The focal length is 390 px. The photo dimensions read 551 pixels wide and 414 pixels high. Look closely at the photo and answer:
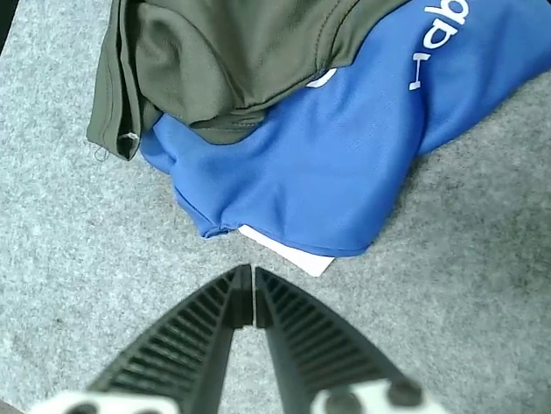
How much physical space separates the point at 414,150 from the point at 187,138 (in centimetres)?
12.9

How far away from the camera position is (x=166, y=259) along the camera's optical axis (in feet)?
0.95

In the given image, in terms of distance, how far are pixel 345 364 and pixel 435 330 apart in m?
0.16

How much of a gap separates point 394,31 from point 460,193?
103 mm

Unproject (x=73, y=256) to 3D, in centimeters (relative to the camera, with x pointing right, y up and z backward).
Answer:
(-16.1, -3.9, -31.5)

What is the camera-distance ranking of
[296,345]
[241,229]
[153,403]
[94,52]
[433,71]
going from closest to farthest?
1. [153,403]
2. [296,345]
3. [433,71]
4. [241,229]
5. [94,52]

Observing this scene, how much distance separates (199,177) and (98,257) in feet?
0.44

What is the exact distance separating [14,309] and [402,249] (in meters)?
0.31

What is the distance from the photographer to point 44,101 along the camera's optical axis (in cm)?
35.1

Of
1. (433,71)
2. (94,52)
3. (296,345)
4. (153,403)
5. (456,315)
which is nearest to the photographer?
(153,403)

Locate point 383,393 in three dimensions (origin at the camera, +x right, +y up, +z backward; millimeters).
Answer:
(22, -37, -79)

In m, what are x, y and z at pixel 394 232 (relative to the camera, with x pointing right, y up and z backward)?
(0.073, -0.016, -0.244)

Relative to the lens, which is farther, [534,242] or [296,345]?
[534,242]

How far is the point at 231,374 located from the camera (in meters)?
0.26

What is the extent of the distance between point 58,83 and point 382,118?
0.29m

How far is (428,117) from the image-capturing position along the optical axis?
216 millimetres

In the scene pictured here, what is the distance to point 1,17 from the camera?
1.295 ft

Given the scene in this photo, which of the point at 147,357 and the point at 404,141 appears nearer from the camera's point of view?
the point at 147,357

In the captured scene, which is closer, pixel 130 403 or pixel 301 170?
pixel 130 403

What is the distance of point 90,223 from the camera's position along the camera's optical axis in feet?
1.03

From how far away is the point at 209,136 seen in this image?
0.23 meters

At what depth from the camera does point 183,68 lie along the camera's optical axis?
19.0 centimetres

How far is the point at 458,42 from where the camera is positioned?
0.19 m
